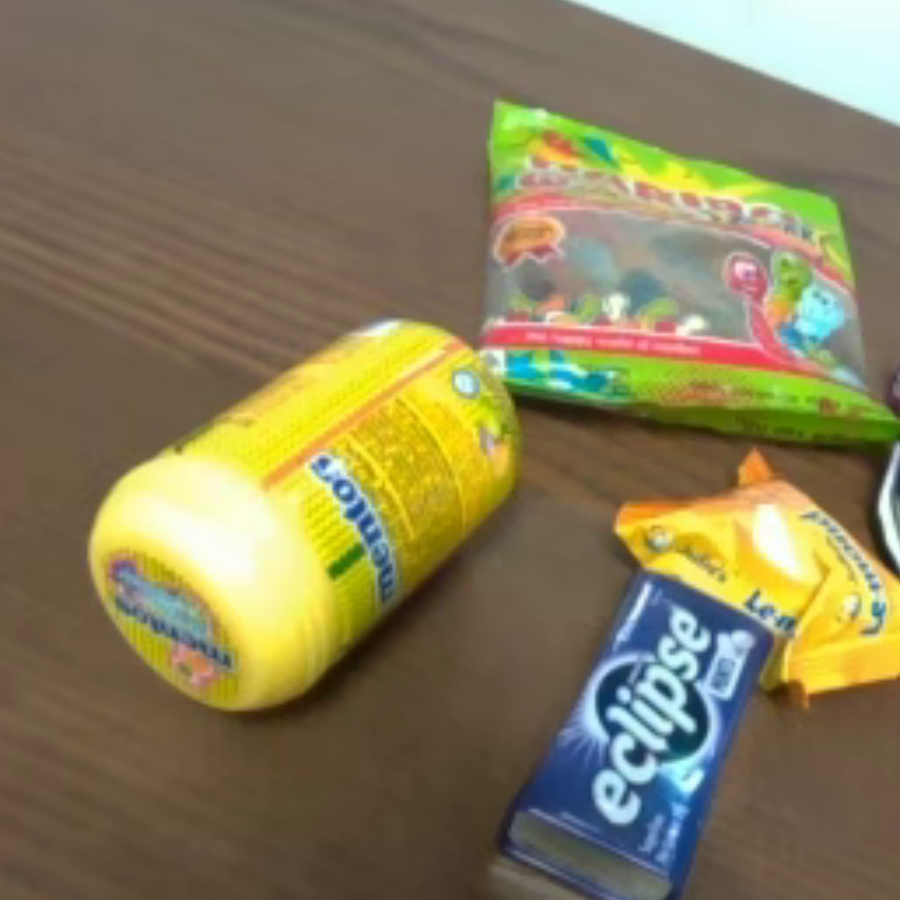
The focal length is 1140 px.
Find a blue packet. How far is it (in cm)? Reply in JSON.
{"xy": [604, 821], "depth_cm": 23.3}
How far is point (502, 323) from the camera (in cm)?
34.5
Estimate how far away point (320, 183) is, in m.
0.40
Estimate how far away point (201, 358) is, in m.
0.33
